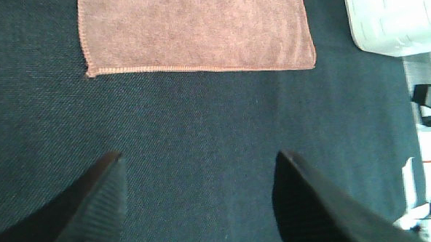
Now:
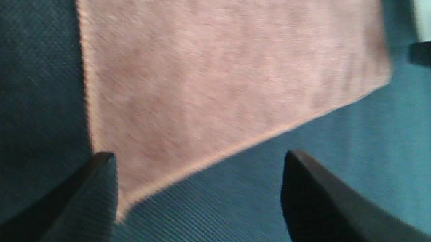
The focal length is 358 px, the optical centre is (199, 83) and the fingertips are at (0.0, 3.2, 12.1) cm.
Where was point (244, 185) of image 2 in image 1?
[178, 94]
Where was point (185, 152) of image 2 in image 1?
[136, 58]
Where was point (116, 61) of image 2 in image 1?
out of view
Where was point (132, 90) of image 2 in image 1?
[104, 15]
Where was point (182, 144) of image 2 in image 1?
[134, 53]
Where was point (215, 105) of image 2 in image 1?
[158, 38]
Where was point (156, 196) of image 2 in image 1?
[117, 76]
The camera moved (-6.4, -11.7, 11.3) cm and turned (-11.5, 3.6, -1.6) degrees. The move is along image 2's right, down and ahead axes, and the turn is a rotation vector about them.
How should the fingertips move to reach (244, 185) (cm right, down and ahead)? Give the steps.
In image 1: (178, 94)
Lens distortion: small
Corrected for the turn = (178, 94) rotated by (11.5, -3.6, 1.6) degrees = (155, 20)
Parallax in y = 20 - 185 = -165 px
Pixels from centre = 20 - 83 = -63 px
Depth = (focal length * move down - pixels from centre * move ahead) / parallax = (358 * (-11.7) - (-63) * 11.3) / (-165) = (-4188.6 - (-711.9)) / (-165) = -3476.7 / (-165) = 21.1 cm
Right of the camera = (x - centre x) * depth / focal length = (244 - 199) * 21.1 / 358 = 2.7 cm
Down from the camera = (y - centre y) * depth / focal length = (185 - 83) * 21.1 / 358 = 6.0 cm
Offset = (right, down, depth) - fingertips = (2.7, 6.0, 21.1) - (0.0, 3.2, 12.1) = (2.7, 2.8, 9.0) cm
Between the fingers? no
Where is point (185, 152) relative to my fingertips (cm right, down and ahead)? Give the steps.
In image 1: (136, 58)
Lens distortion: small
Corrected for the turn = (136, 58) rotated by (11.5, -3.6, 1.6) degrees = (112, -19)
Parallax in y = -19 - 152 = -171 px
Pixels from centre = -19 - 83 = -102 px
Depth = (focal length * move down - pixels from centre * move ahead) / parallax = (358 * (-11.7) - (-102) * 11.3) / (-171) = (-4188.6 - (-1152.6)) / (-171) = -3036 / (-171) = 17.8 cm
Right of the camera = (x - centre x) * depth / focal length = (185 - 199) * 17.8 / 358 = -0.7 cm
Down from the camera = (y - centre y) * depth / focal length = (152 - 83) * 17.8 / 358 = 3.4 cm
Offset = (right, down, depth) - fingertips = (-0.7, 3.4, 17.8) - (0.0, 3.2, 12.1) = (-0.7, 0.2, 5.7) cm
Between the fingers? no
